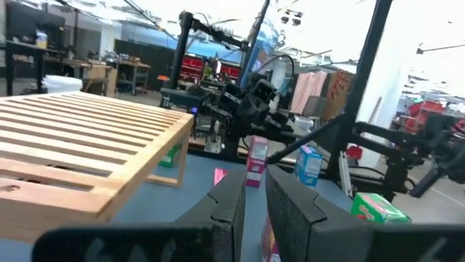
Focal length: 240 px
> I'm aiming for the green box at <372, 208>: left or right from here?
right
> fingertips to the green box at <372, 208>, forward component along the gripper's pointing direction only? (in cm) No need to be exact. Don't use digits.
twenty centimetres
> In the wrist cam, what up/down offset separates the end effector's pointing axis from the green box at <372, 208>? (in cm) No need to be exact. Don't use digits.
seventeen centimetres down
